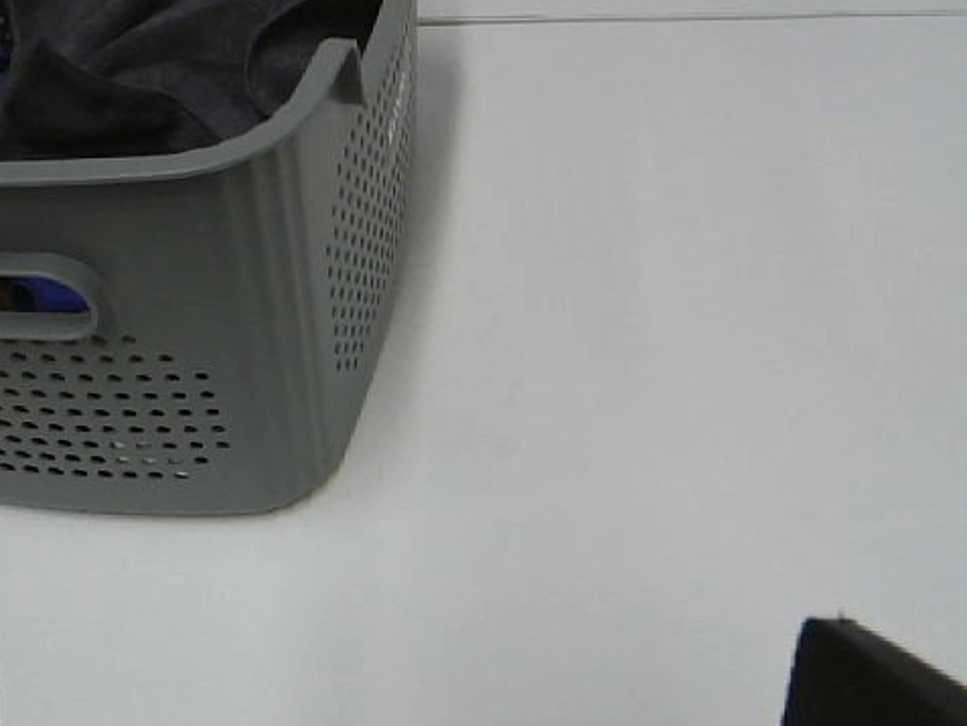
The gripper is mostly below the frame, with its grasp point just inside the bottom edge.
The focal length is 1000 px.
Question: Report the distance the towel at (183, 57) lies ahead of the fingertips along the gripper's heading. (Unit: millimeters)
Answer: 431 mm

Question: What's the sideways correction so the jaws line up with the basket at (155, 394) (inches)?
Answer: left: 3.3 in

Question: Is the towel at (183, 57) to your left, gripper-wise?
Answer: yes

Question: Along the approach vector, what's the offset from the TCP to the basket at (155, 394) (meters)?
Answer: 0.246 m

